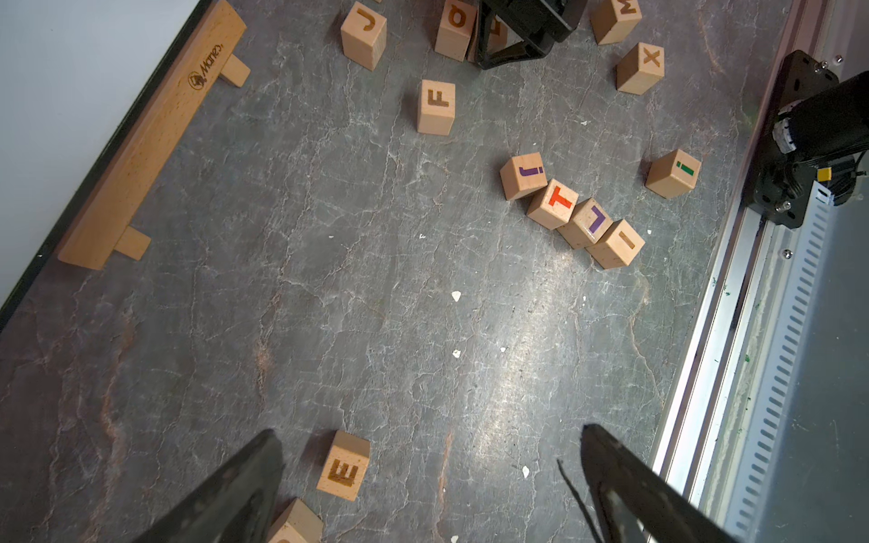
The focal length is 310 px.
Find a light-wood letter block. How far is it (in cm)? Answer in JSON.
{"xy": [348, 459], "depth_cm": 22.3}
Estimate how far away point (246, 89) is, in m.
0.266
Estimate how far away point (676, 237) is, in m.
0.323
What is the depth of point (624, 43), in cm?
33.6
